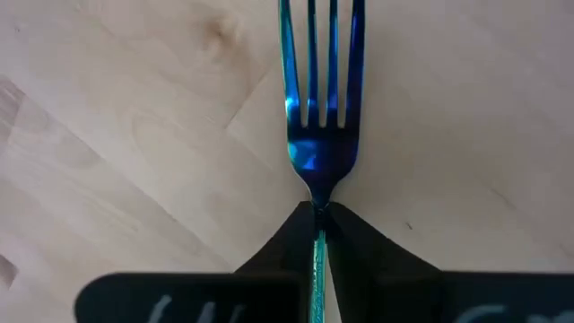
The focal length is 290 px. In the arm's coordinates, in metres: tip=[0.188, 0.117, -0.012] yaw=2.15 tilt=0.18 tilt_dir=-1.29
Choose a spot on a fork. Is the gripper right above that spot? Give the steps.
Fork: at (324, 144)
Where the gripper would land: (315, 211)
Gap right in the picture ≈ 0.003 m
Gap up in the picture ≈ 0.028 m
Picture right, in the arm's axes = (cos(yaw), sin(yaw)) = (cos(2.15), sin(2.15)) = (-0.547, 0.837)
Picture up, in the arm's axes = (-sin(yaw), cos(yaw)) = (-0.837, -0.547)
Move = gap right * picture right + gap up * picture up = 0.003 * (-0.547, 0.837) + 0.028 * (-0.837, -0.547) = (-0.025, -0.013) m
Goal = tip + move = (0.188, 0.117) + (-0.025, -0.013) = (0.163, 0.104) m
Distance to move = sqrt((-0.025)^2 + (-0.013)^2) = 0.028 m
Lined up (within 0.02 m)? 0.028 >= 0.02, so no
